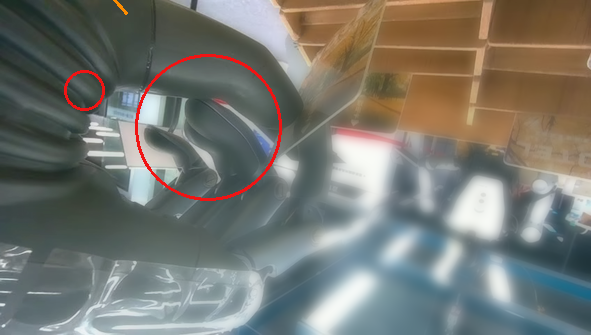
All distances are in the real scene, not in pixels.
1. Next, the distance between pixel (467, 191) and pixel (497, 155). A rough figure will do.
27 centimetres
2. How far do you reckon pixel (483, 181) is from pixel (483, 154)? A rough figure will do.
17 centimetres
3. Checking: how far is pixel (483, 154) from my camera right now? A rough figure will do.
177 centimetres
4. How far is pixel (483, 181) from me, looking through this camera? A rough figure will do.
172 centimetres
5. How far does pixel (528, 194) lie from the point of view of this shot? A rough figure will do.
178 centimetres
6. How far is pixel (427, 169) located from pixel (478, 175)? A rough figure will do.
34 centimetres
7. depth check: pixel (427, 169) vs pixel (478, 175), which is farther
pixel (427, 169)
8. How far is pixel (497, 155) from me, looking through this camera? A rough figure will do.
174 centimetres
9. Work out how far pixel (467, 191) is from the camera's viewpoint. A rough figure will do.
177 centimetres
